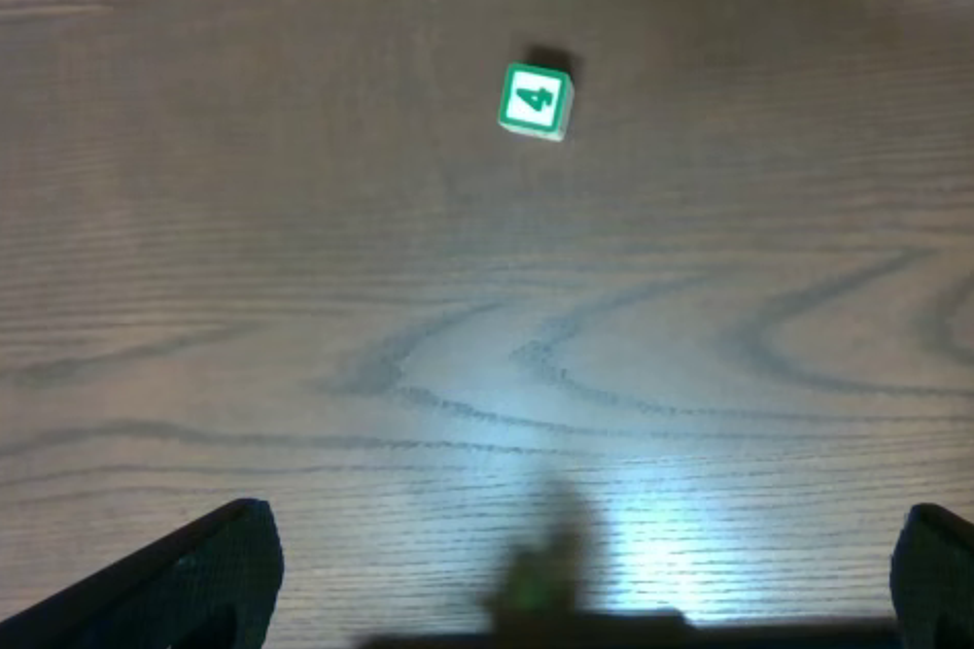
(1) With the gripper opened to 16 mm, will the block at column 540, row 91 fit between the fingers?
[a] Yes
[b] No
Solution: b
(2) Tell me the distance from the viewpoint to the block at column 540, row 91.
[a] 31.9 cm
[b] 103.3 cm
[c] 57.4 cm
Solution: a
